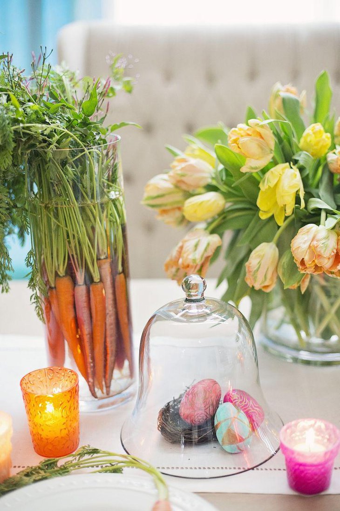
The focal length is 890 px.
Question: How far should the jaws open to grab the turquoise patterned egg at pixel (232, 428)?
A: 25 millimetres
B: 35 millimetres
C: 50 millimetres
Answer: B: 35 millimetres

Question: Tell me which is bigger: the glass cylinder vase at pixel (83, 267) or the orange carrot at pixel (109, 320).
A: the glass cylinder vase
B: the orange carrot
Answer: A: the glass cylinder vase

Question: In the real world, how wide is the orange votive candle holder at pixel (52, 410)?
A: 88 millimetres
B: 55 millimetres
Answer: B: 55 millimetres

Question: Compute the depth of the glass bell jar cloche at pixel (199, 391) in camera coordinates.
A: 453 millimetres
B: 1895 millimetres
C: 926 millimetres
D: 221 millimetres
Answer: C: 926 millimetres

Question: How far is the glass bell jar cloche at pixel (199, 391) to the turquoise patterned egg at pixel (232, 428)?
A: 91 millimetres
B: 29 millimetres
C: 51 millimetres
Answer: C: 51 millimetres

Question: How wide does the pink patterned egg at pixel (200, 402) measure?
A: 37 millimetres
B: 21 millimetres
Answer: A: 37 millimetres

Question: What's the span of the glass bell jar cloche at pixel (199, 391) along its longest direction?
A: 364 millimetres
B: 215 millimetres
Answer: B: 215 millimetres

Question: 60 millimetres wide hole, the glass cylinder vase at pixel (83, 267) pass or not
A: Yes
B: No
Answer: B: No

